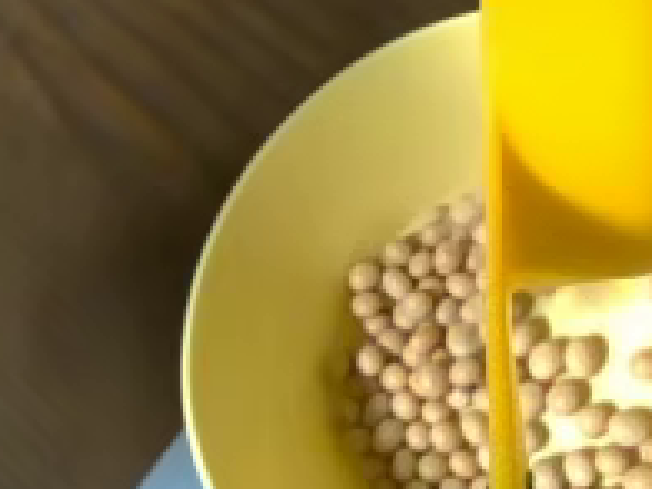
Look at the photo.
- how far apart point (207, 167) and point (14, 470)
I need it in cm. Digits only.
= 10.0
- how far apart point (580, 427) and point (291, 350)
I need it in cm. Digits only.
= 5.9
- how far apart point (460, 334) and point (4, 211)
I need it in cm. Digits only.
= 18.7
- I want to know how far point (460, 334) is from the camera. I need it in cm. Digits only.
= 21.6
- What's the z-distance of point (580, 427) from the camera, in cm? Digits only.
= 20.2
